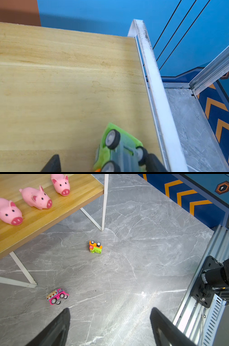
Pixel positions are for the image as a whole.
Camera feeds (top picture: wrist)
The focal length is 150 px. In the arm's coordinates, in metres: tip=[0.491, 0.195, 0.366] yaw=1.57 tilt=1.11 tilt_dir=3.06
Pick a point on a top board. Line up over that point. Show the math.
Top board: at (9, 95)
Spot straight below the gripper: (101, 161)
Gap right in the picture ≈ -0.074 m
Gap up in the picture ≈ 0.047 m
Picture right, in the arm's axes = (cos(yaw), sin(yaw)) = (cos(1.57), sin(1.57)) = (0.001, 1.000)
Picture up, in the arm's axes = (-sin(yaw), cos(yaw)) = (-1.000, 0.001)
Move = gap right * picture right + gap up * picture up = -0.074 * (0.001, 1.000) + 0.047 * (-1.000, 0.001) = (-0.047, -0.074) m
New position = tip + move = (0.491, 0.195) + (-0.047, -0.074) = (0.444, 0.121) m
Distance to move = sqrt((-0.047)^2 + (-0.074)^2) = 0.088 m
Already lined up (within 0.02 m)? 0.088 >= 0.02, so no
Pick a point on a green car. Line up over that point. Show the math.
Green car: at (120, 169)
Spot straight below the gripper: (101, 161)
Gap right in the picture ≈ 0.006 m
Gap up in the picture ≈ -0.006 m
Picture right, in the arm's axes = (cos(yaw), sin(yaw)) = (cos(1.57), sin(1.57)) = (0.001, 1.000)
Picture up, in the arm's axes = (-sin(yaw), cos(yaw)) = (-1.000, 0.001)
Move = gap right * picture right + gap up * picture up = 0.006 * (0.001, 1.000) + (-0.006) * (-1.000, 0.001) = (0.006, 0.006) m
New position = tip + move = (0.491, 0.195) + (0.006, 0.006) = (0.497, 0.201) m
Distance to move = sqrt(0.006^2 + 0.006^2) = 0.008 m
Already lined up (within 0.02 m)? 0.008 < 0.02, so yes
